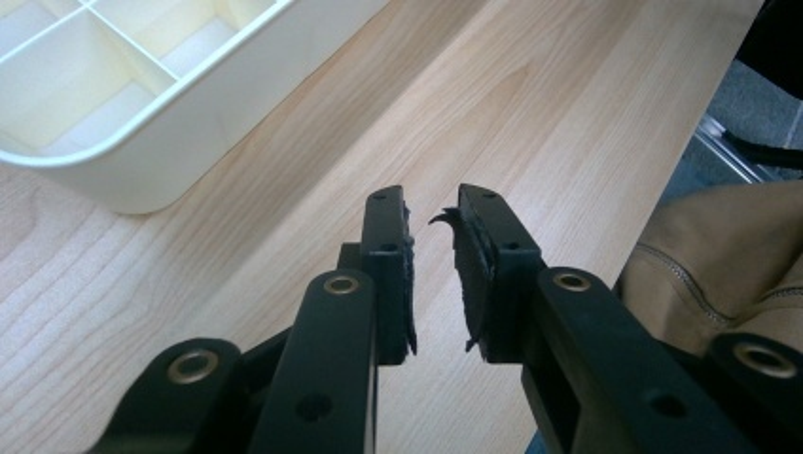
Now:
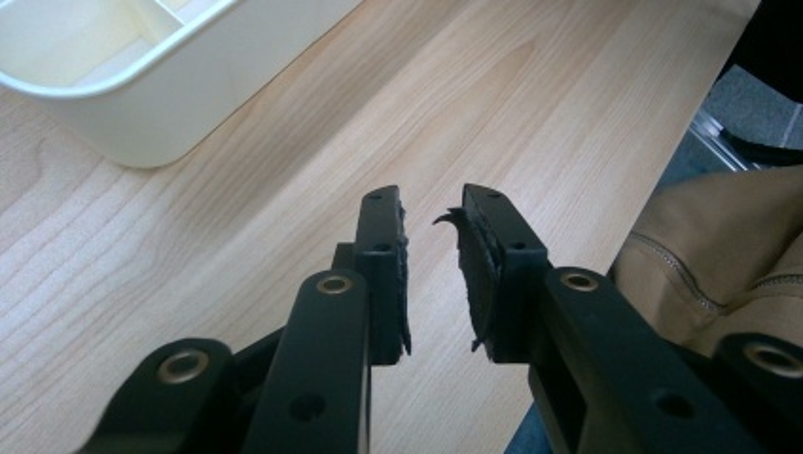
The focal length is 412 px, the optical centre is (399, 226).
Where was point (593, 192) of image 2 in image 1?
[591, 218]
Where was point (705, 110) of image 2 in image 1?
[707, 112]
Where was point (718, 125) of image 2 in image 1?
[720, 127]
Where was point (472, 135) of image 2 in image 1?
[467, 165]
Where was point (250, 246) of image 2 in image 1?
[245, 288]
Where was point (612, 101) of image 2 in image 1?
[608, 124]
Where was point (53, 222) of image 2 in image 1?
[49, 271]
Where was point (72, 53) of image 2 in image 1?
[65, 103]
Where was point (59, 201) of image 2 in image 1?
[54, 250]
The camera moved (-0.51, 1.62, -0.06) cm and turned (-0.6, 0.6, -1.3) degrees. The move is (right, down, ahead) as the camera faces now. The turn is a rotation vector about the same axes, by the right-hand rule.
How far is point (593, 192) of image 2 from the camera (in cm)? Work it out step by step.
Same point in image 1: (591, 218)
Lens distortion: small
With the camera's turn undone = (591, 218) rotated by (0.6, -0.6, 1.3) degrees = (586, 218)
Parallax in y = 218 - 192 = 26 px
Pixels from centre = 218 - 226 = -8 px
Depth = (focal length * move down - pixels from centre * move ahead) / parallax = (412 * 1.62 - (-8) * (-0.06)) / 26 = (667.44 - 0.48) / 26 = 666.96 / 26 = 25.7 cm
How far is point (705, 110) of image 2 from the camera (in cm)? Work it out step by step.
Same point in image 1: (707, 112)
Lens distortion: small
With the camera's turn undone = (707, 112) rotated by (0.6, -0.6, 1.3) degrees = (704, 115)
Parallax in y = 115 - 110 = 5 px, too small to triangulate
Estimated depth: about 117.9 cm
